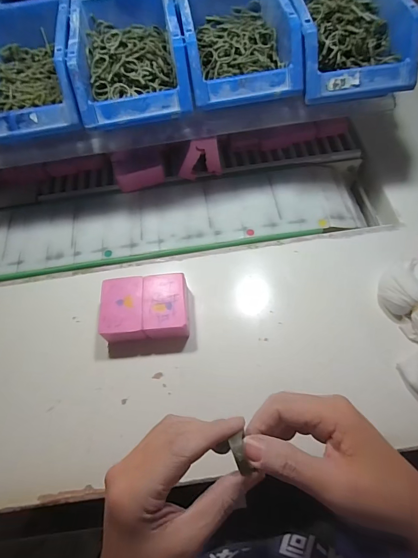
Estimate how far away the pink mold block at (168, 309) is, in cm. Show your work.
Edges: (166, 273), (166, 337)
Real size ≈ 7.5 cm
Apparent size = 337 − 273 = 64 px
Focal length ≈ 340 px
Depth = focal length × real size ÷ apparent size = 340 × 7.5 ÷ 64 = 39.8 cm
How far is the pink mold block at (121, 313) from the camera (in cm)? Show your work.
Edges: (121, 277), (121, 341)
Real size ≈ 7.5 cm
Apparent size = 341 − 277 = 64 px
Depth = focal length × real size ÷ apparent size = 340 × 7.5 ÷ 64 = 39.8 cm
